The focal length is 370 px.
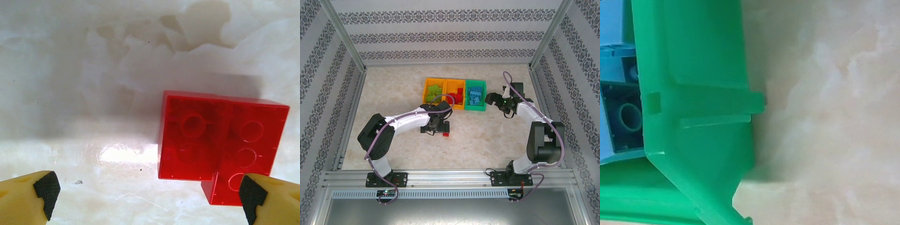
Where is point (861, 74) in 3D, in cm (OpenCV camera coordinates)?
(4.8, -1.7, 16.2)

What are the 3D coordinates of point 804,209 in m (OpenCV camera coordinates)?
(0.025, 0.046, 0.176)

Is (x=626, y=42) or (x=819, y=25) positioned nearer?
(x=626, y=42)

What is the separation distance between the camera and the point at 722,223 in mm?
150

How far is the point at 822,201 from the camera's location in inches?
6.76

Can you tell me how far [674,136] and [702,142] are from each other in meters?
0.020

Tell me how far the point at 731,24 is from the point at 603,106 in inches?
2.78

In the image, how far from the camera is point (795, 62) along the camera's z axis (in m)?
0.177

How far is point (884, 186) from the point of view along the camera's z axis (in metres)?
0.158

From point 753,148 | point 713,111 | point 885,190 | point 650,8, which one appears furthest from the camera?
point 753,148

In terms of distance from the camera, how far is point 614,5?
14.3 cm

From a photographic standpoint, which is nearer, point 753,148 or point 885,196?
point 885,196

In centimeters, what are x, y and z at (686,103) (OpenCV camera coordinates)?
(-2.1, -0.3, 12.2)

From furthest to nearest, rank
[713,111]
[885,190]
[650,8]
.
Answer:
1. [885,190]
2. [713,111]
3. [650,8]

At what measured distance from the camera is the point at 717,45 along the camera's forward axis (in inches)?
6.26

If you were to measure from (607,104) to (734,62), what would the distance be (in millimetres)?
61

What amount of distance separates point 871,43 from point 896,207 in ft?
0.229

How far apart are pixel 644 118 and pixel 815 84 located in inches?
3.37

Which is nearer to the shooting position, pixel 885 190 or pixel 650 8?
pixel 650 8

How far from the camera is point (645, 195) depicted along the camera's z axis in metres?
0.166

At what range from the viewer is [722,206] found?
14.2 centimetres

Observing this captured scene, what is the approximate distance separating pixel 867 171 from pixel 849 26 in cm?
6.4

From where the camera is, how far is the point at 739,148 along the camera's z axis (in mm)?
170
